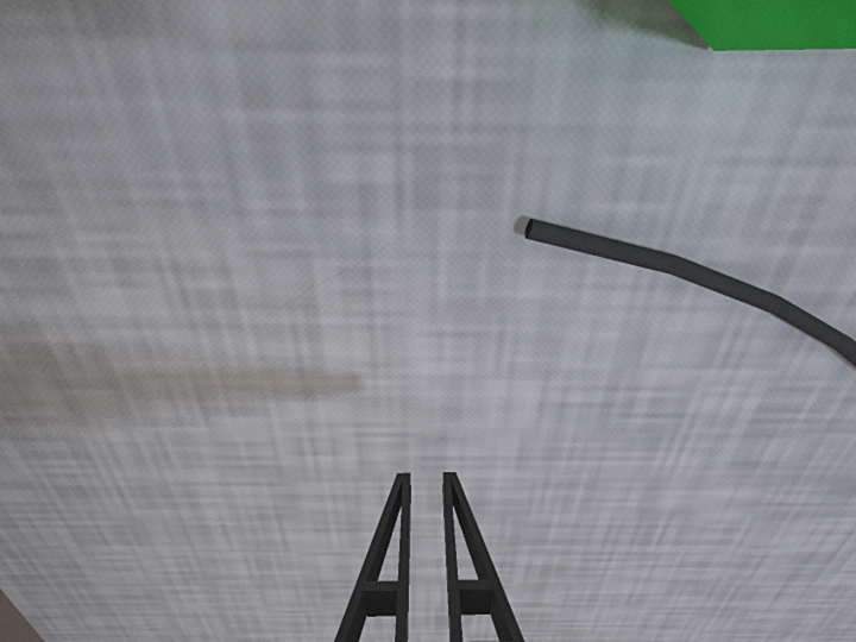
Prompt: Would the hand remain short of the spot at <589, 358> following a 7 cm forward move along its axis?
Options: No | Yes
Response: No

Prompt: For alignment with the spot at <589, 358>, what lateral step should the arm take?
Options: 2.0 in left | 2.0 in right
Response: 2.0 in right

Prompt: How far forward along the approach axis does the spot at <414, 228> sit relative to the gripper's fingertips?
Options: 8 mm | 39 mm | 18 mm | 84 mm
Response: 39 mm

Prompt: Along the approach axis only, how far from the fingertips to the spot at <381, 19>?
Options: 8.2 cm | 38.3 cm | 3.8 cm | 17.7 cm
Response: 3.8 cm

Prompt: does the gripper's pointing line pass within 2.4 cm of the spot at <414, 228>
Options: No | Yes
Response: No

